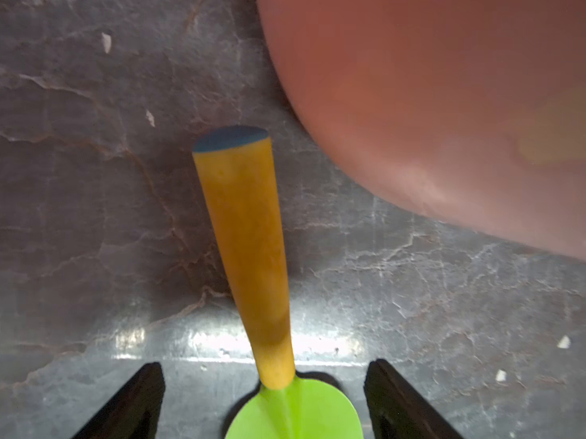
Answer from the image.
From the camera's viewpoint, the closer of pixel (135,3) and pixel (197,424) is pixel (135,3).
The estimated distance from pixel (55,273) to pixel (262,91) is 111 mm.
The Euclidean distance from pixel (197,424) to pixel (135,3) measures 172 mm.
